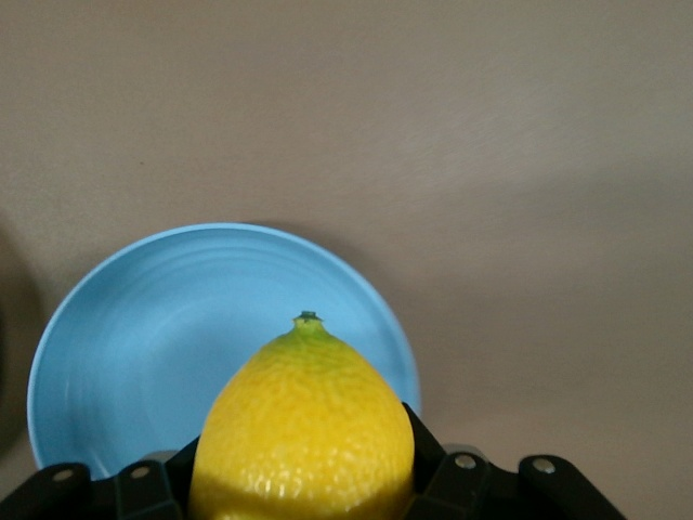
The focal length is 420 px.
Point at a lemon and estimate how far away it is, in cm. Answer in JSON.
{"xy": [304, 432], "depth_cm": 9.7}
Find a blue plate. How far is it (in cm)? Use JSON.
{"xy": [140, 336], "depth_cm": 21.7}
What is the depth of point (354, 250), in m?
0.232
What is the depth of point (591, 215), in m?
0.241
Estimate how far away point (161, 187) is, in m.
0.220
